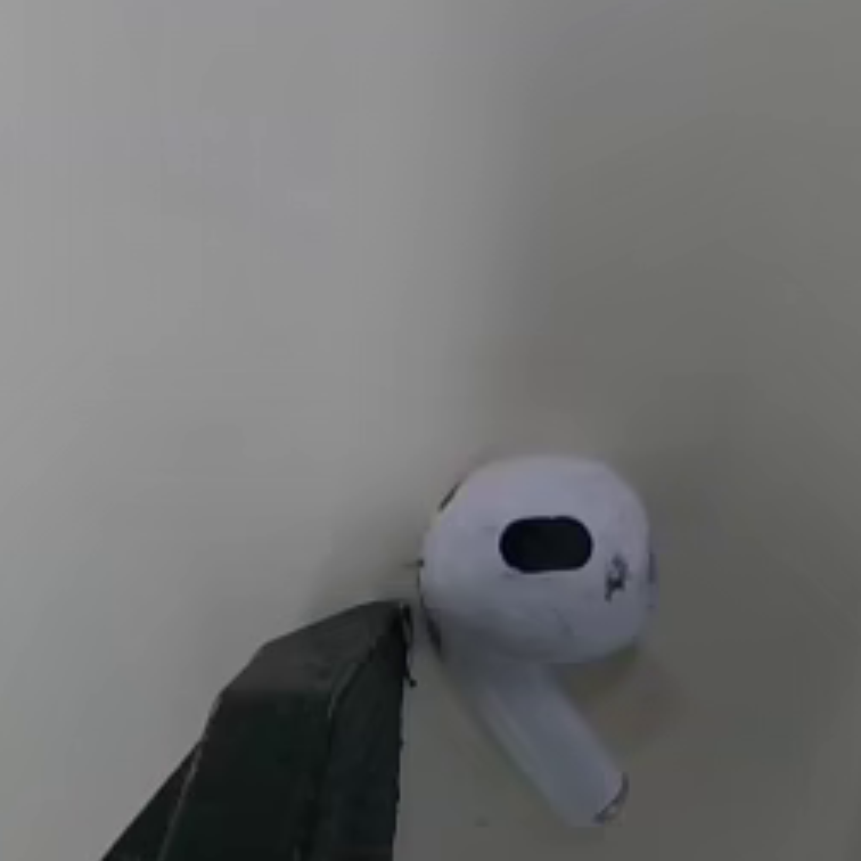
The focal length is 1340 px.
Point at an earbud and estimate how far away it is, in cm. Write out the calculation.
Location: (541, 551)
Opposite edges: (523, 773), (547, 459)
Span in pixels = sqrt((547 - 523)**2 + (773 - 459)**2) = 315 px
Physical span ~ 2.5 cm
Distance = focal length * physical span / span in pixels = 1340 * 2.5 / 315 = 10.6 cm
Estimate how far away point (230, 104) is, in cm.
9.2
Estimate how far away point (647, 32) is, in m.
0.09
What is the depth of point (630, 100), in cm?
9.4
